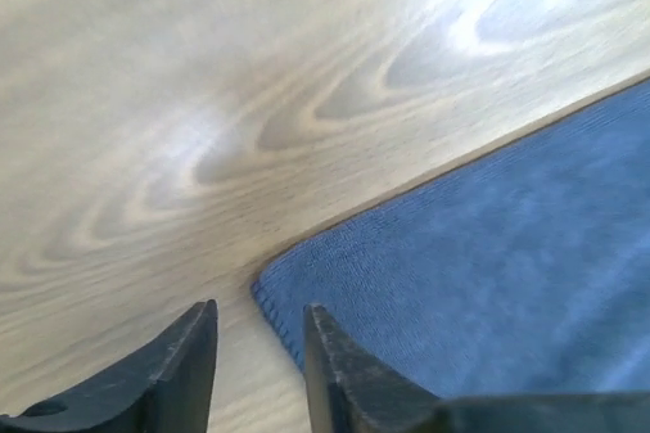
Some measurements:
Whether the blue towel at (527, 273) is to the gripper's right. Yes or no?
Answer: Yes.
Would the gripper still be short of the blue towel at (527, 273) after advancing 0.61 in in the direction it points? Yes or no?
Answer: Yes.
